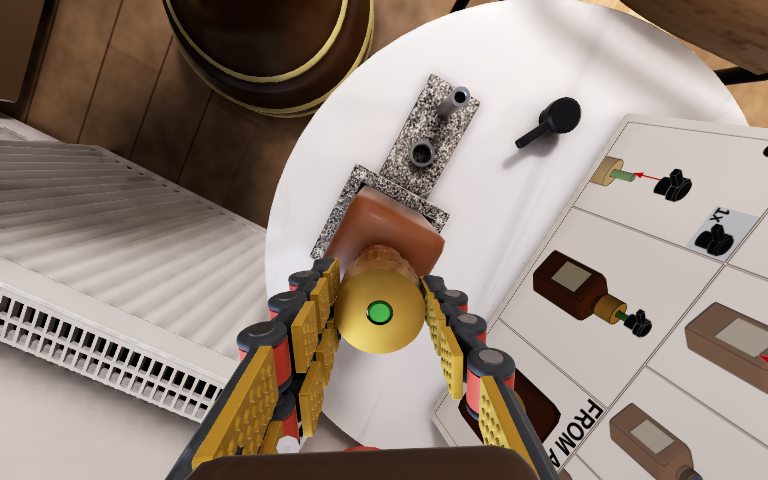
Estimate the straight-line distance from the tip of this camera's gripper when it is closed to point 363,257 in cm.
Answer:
3.2

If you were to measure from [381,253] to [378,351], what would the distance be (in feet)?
0.173

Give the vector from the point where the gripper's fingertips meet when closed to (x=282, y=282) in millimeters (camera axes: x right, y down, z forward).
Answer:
(-119, 16, 217)

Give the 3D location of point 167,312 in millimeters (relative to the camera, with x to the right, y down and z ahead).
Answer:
(-311, 104, 461)

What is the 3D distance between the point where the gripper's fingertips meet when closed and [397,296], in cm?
1.3

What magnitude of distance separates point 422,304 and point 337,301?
0.139ft

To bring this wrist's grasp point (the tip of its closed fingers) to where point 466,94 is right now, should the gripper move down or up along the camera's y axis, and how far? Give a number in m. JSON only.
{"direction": "up", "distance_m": 0.156}

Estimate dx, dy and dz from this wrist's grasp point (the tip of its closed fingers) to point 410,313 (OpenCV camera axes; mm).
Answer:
(15, 2, -4)

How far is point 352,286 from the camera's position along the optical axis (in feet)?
0.517

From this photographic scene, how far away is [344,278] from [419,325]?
4.6cm

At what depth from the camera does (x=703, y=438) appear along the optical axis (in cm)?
23.5

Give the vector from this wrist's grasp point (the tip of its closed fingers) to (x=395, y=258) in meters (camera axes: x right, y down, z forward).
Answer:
(0.008, -0.025, 0.015)

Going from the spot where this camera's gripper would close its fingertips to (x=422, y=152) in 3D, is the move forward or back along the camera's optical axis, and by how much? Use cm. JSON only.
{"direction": "forward", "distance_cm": 17.7}

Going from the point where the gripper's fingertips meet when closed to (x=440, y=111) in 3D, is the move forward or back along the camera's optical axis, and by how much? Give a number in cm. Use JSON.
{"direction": "forward", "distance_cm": 15.4}

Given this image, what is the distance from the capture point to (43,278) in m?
0.406

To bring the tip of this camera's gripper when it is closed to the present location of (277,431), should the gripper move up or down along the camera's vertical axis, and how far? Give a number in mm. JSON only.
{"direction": "down", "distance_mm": 22}

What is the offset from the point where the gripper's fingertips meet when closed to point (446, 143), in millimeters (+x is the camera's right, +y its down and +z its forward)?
(68, -137, 176)

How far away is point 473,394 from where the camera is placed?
0.103 m

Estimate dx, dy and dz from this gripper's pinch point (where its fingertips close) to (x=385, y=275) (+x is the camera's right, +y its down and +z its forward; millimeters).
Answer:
(3, -18, -9)

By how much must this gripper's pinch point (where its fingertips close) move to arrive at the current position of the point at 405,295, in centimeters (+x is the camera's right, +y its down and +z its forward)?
(1.3, -0.7, -0.6)
